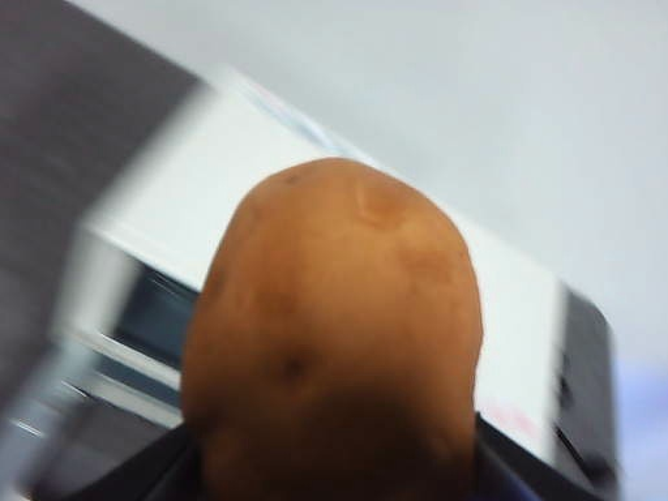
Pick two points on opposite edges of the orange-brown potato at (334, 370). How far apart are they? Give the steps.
Actual size ~ 5.2 cm
Endpoints: (185, 360), (472, 381)
Size in pixels = sqrt((472 - 185)**2 + (381 - 360)**2) = 288 px
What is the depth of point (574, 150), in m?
0.731
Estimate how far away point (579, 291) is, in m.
0.931
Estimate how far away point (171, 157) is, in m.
0.401
